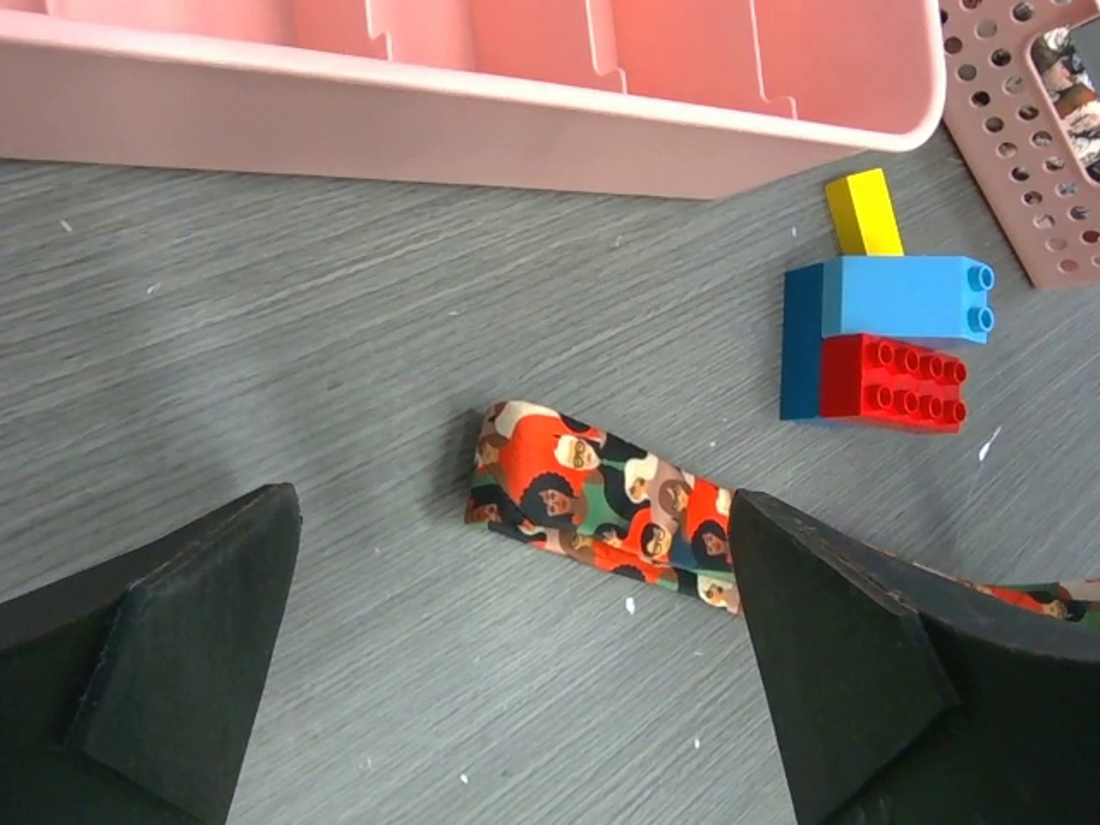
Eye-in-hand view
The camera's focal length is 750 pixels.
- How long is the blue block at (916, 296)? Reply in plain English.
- The real-world length of the blue block at (916, 296) comes to approximately 61 millimeters.
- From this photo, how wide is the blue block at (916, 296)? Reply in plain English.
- The blue block at (916, 296) measures 32 millimeters across.
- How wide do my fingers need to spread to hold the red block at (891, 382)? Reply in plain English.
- Measured across, the red block at (891, 382) comes to 33 millimeters.
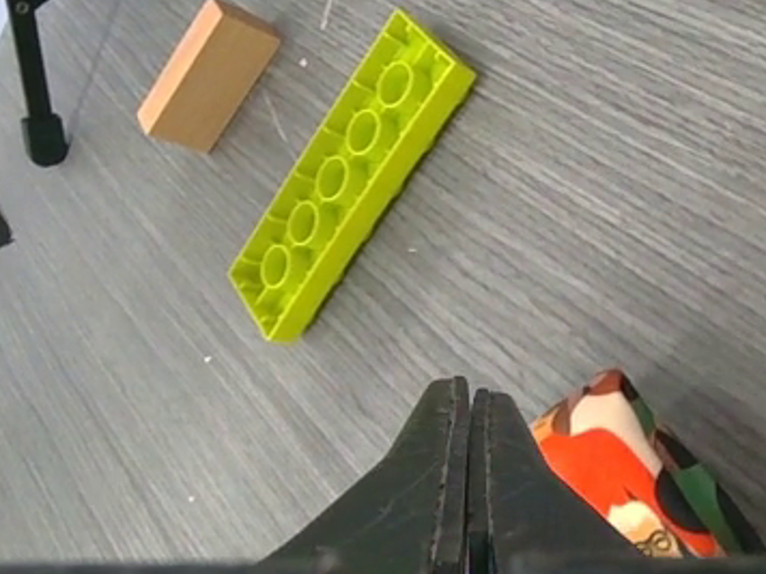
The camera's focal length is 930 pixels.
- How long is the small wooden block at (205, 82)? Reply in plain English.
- The real-world length of the small wooden block at (205, 82) comes to approximately 52 millimeters.
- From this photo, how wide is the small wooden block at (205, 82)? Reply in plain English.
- The small wooden block at (205, 82) measures 26 millimeters across.
